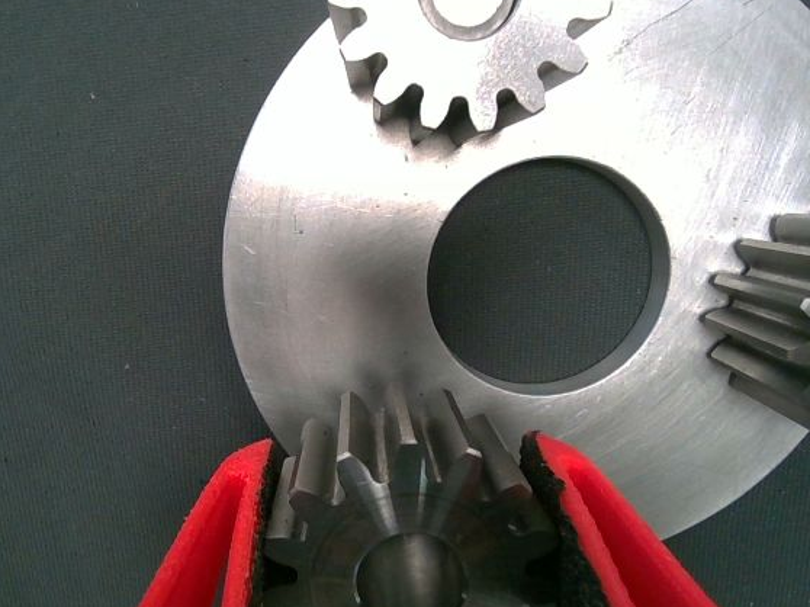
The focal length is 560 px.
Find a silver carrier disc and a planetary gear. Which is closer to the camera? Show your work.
Silver carrier disc: pixel (315, 314), depth: about 12.0 cm
Planetary gear: pixel (407, 543), depth: about 7.9 cm
Comparison: 7.9 < 12.0
Closer: planetary gear
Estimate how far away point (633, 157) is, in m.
0.11
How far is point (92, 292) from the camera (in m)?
0.13
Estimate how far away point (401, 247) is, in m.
0.12
